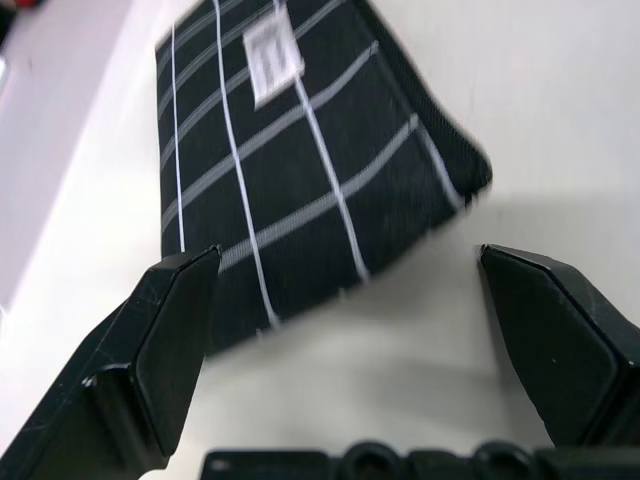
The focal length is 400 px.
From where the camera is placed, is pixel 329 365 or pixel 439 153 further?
pixel 329 365

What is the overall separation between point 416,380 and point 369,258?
0.127ft

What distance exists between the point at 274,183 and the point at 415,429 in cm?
8.8

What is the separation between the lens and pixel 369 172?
111mm

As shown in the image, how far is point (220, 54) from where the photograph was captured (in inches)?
7.22

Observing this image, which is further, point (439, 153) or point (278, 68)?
point (278, 68)

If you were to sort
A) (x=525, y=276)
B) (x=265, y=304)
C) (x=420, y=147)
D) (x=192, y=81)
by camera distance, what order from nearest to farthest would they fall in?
(x=525, y=276), (x=420, y=147), (x=265, y=304), (x=192, y=81)

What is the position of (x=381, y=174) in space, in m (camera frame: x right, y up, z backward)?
(0.016, 0.018, -0.109)

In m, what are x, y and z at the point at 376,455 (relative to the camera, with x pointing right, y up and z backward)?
(0.007, -0.030, -0.054)

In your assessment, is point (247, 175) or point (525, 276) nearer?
point (525, 276)

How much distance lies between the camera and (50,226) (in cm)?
32.5

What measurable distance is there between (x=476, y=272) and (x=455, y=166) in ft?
0.104

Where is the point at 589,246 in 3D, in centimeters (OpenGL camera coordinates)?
(7.0, -0.2, -10.2)

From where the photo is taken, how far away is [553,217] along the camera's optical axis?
10.7cm

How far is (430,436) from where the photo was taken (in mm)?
108

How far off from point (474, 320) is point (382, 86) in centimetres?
7.4

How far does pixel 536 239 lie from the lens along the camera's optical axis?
107mm

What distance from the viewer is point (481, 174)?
0.099 meters

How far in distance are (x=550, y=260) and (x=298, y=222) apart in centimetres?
6.9

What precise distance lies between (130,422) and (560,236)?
0.355 ft

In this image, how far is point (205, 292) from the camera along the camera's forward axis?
9.3 cm

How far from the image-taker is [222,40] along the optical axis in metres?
0.187

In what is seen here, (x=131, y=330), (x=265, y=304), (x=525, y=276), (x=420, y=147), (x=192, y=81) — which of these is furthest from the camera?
(x=192, y=81)
